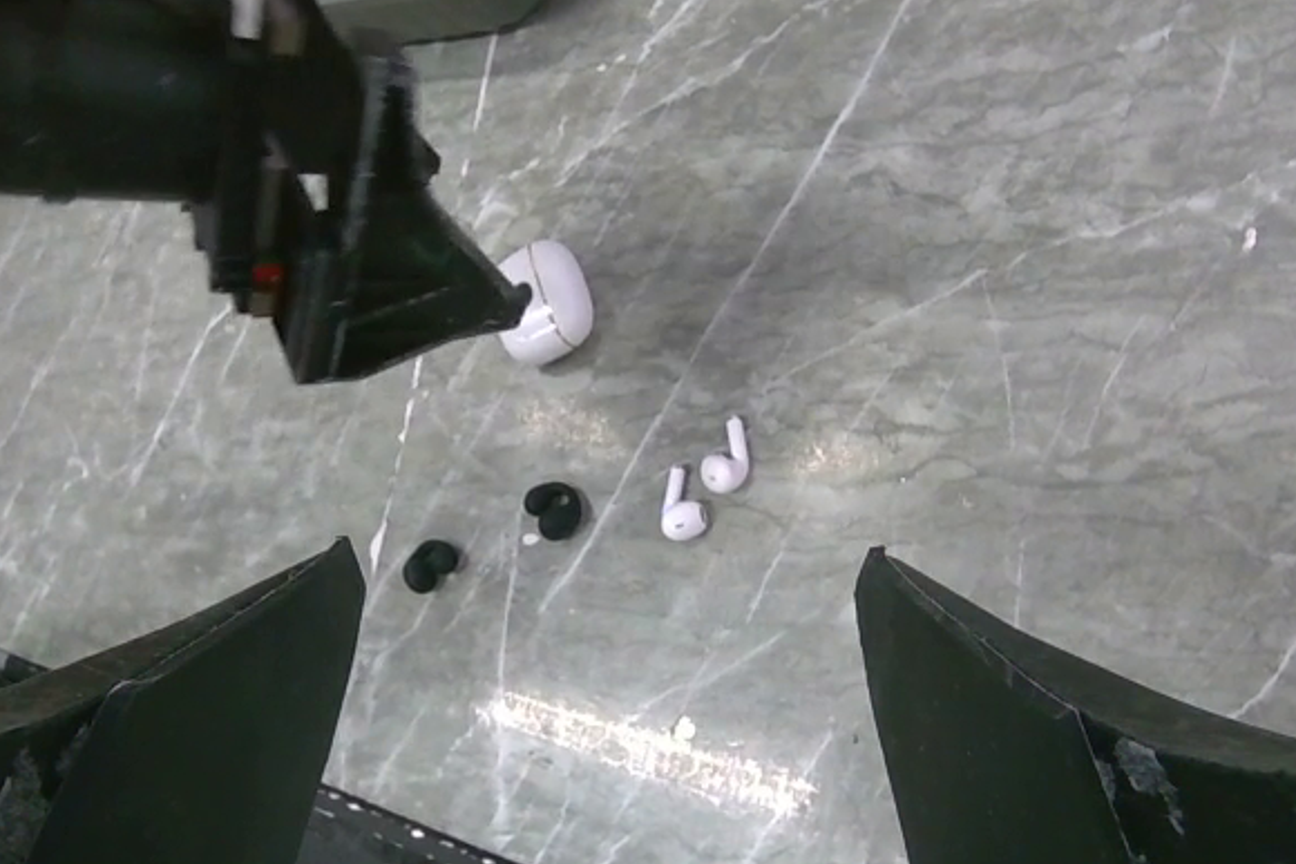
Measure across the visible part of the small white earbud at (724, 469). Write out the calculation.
True span ≈ 2.5 cm
Edges: (711, 490), (745, 438)
Span in pixels = √((745 - 711)² + (490 - 438)²) = 62 px
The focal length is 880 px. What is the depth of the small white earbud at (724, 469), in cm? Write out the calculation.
Distance = focal length · true span / span in pixels = 880 · 2.5 / 62 = 35.5 cm
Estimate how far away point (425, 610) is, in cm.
40.8
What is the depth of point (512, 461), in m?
0.40
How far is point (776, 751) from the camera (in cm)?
32.8
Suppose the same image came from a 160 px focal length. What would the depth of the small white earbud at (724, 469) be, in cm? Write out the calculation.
Distance = focal length · true span / span in pixels = 160 · 2.5 / 62 = 6.5 cm
